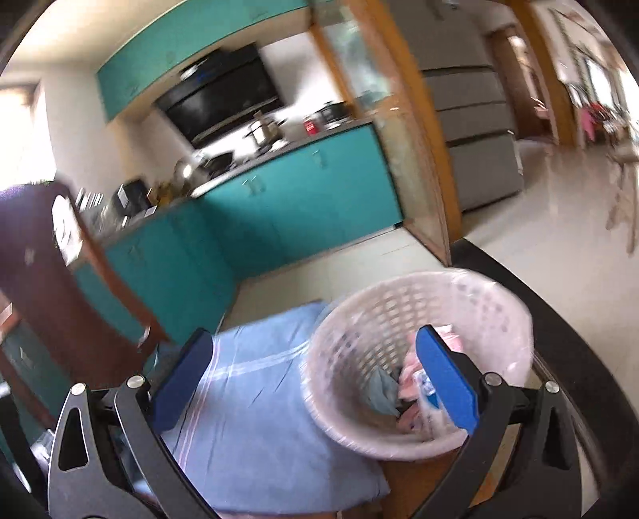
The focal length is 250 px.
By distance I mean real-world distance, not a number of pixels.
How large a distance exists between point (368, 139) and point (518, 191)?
4.129ft

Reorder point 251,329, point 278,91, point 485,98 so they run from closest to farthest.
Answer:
point 251,329 < point 485,98 < point 278,91

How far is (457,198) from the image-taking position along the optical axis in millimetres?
1118

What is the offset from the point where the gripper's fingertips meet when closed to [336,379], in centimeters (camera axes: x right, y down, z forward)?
(2.7, 13.1, 18.4)

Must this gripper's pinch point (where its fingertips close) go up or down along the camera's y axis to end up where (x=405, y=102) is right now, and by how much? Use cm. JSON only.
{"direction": "up", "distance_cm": 67.7}

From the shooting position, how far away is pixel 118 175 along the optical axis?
1.330 m

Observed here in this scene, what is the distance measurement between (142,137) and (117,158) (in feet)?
1.581

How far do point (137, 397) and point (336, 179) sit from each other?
1560 mm

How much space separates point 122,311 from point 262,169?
1.147m

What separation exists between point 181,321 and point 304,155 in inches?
46.41

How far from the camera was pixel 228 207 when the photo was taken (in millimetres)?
1545

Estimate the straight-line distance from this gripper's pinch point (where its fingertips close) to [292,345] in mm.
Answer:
294

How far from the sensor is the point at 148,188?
1319 mm

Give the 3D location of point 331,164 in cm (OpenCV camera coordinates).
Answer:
(9.4, -59.1, 146.3)

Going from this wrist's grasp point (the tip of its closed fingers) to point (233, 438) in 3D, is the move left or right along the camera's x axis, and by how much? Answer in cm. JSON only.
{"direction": "left", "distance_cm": 11.6}

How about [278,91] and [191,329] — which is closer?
[191,329]

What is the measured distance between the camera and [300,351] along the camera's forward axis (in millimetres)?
378

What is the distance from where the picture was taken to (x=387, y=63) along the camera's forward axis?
2.451 ft

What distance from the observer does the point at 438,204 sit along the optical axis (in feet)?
3.111

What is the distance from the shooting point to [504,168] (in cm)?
127.0

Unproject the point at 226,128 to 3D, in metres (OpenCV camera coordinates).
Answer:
(-0.719, -1.050, 1.684)

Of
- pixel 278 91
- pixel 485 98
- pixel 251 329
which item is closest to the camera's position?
pixel 251 329

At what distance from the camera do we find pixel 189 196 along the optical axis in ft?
4.756

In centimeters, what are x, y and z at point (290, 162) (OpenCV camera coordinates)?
(-16.0, -60.0, 144.7)

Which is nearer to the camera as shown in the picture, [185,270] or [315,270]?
[185,270]

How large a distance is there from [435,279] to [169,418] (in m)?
0.373

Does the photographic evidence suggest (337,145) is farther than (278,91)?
No
